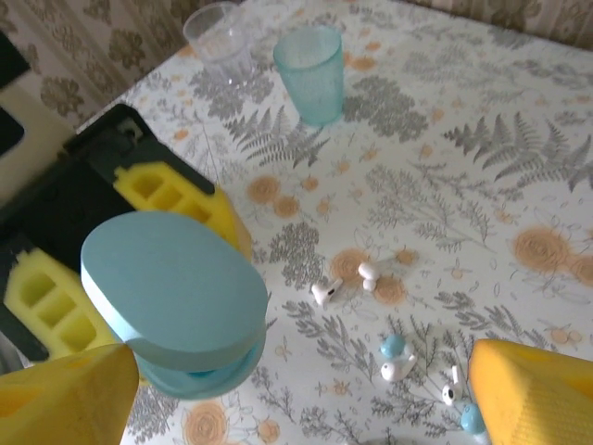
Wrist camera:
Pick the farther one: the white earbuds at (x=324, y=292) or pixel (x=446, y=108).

pixel (x=446, y=108)

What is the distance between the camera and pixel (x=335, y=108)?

44.6 cm

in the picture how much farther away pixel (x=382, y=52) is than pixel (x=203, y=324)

42.1 cm

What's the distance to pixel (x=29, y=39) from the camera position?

55.0 cm

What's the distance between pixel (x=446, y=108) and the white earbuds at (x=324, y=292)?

27.4 cm

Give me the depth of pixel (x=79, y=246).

15.6 cm

